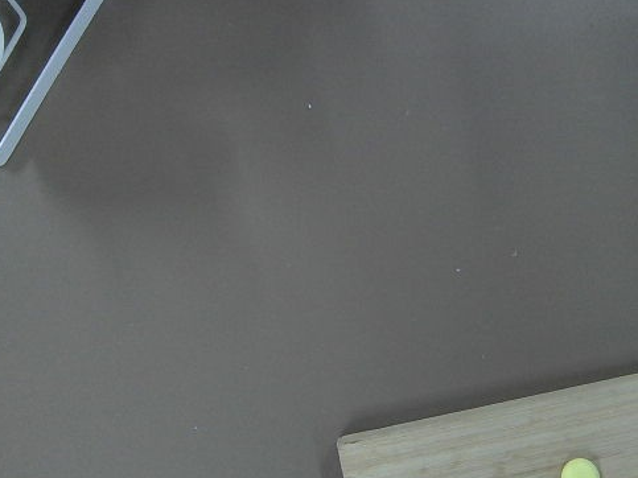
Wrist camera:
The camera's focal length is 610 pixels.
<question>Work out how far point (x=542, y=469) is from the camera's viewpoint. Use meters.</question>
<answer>0.344</answer>
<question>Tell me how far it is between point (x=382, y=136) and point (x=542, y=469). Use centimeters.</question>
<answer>21.8</answer>
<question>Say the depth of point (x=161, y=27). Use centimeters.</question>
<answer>39.2</answer>
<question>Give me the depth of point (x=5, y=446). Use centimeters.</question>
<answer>35.8</answer>
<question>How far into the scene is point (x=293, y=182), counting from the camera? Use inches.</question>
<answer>15.0</answer>
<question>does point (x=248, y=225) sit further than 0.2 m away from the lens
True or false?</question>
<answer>True</answer>
